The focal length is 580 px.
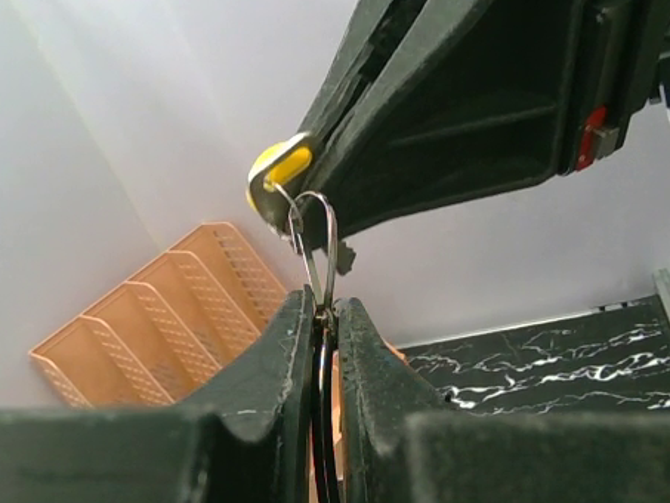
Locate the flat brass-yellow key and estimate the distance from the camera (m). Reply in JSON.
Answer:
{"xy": [277, 164], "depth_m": 0.149}

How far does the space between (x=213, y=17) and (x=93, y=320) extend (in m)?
0.439

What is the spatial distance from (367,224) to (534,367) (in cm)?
66.3

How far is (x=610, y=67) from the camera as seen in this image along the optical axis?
15.1cm

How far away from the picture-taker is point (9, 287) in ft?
2.508

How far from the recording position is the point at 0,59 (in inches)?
31.76

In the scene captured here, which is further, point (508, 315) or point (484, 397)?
point (508, 315)

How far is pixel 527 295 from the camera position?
0.855m

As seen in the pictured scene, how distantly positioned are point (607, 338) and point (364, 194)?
0.694 m

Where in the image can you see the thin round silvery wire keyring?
[320, 240]

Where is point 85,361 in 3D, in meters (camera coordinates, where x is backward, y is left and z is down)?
(-0.808, 0.349, 0.154)

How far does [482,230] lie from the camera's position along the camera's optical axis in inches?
32.27

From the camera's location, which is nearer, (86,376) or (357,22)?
(357,22)

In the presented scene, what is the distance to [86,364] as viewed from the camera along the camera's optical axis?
80.8cm

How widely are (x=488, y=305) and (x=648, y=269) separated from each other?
0.224 metres

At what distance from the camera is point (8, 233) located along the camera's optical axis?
0.776 meters

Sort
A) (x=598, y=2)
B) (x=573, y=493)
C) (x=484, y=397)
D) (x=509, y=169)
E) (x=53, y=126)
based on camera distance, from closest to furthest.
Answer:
(x=573, y=493) < (x=598, y=2) < (x=509, y=169) < (x=484, y=397) < (x=53, y=126)

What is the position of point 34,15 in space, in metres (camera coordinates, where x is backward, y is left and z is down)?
(-0.834, 0.440, -0.346)

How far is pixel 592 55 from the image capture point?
0.146 meters
